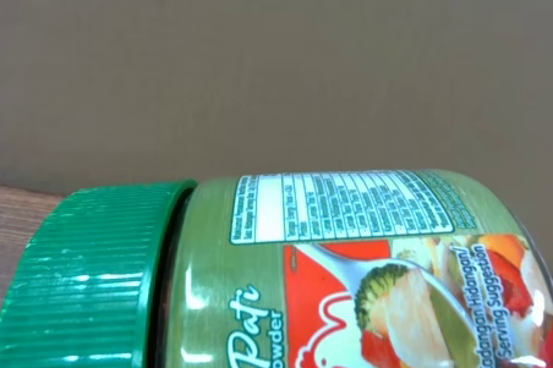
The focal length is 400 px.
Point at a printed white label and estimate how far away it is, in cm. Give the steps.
Location: (368, 203)
Endpoints: (234, 210), (438, 201)
Span in pixels = √((438 - 234)² + (210 - 201)²) = 204 px
True span ≈ 3.9 cm
Depth = focal length · true span / span in pixels = 400 · 3.9 / 204 = 7.6 cm
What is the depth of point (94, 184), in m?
0.287
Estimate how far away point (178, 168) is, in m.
0.278
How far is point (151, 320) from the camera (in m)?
0.062
